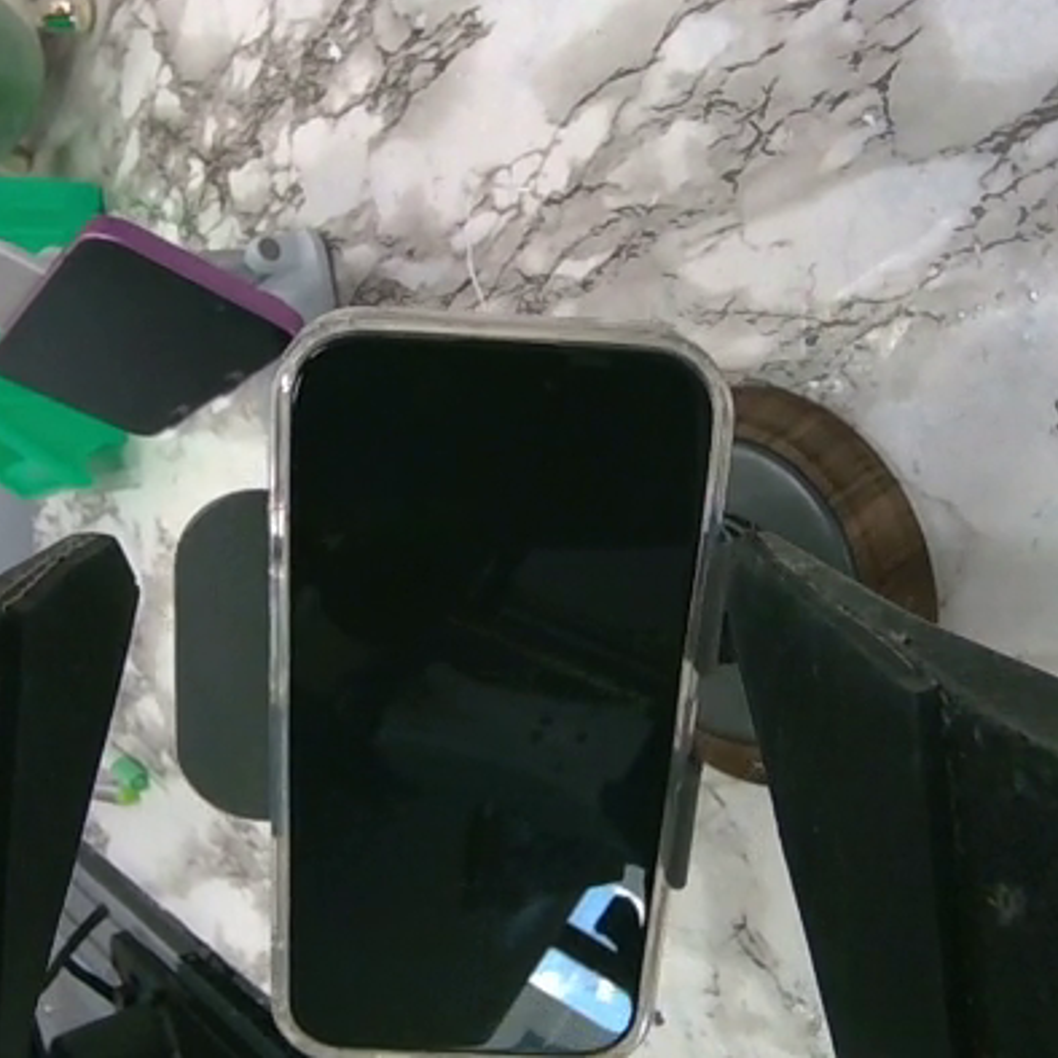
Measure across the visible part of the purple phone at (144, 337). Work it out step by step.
True size ≈ 7.0 cm
Edge pixels: (40, 286), (237, 384)
Size in pixels = √((237 − 40)² + (384 − 286)²) = 220 px
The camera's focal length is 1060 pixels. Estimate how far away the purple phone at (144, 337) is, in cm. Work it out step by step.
Distance from the camera = focal length × true size ÷ size in pixels = 1060 × 7.0 ÷ 220 = 33.7 cm
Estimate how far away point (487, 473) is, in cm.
17.5
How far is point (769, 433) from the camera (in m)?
0.24
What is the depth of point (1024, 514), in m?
0.20
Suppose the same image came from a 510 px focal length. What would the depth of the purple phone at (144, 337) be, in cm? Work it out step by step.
Distance from the camera = focal length × true size ÷ size in pixels = 510 × 7.0 ÷ 220 = 16.2 cm
